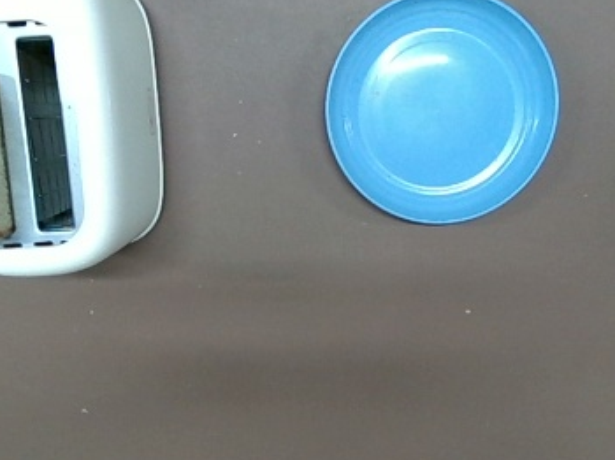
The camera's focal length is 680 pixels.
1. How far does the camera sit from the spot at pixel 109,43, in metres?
0.463
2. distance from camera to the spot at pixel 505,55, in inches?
23.3
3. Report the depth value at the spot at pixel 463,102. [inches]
23.6
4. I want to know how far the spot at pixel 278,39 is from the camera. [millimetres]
596
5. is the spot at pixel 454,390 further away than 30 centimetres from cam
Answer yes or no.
Yes
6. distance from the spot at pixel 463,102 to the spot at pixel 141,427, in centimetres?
42.9
